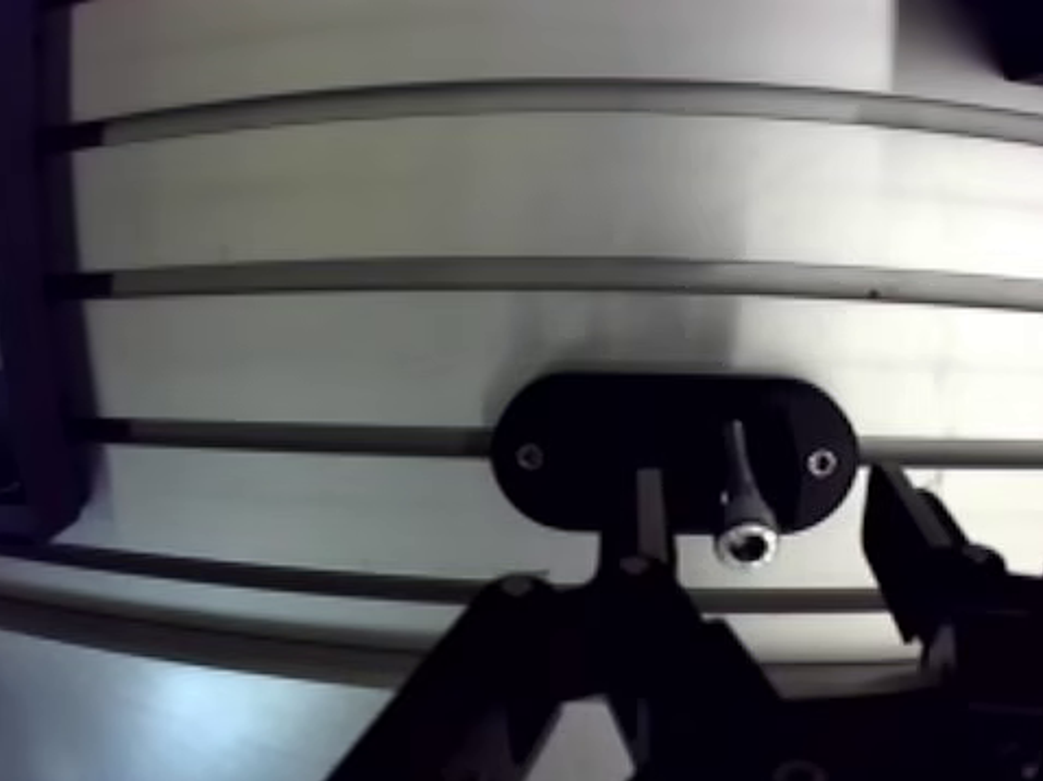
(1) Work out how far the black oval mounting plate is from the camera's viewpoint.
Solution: About 9.1 inches.
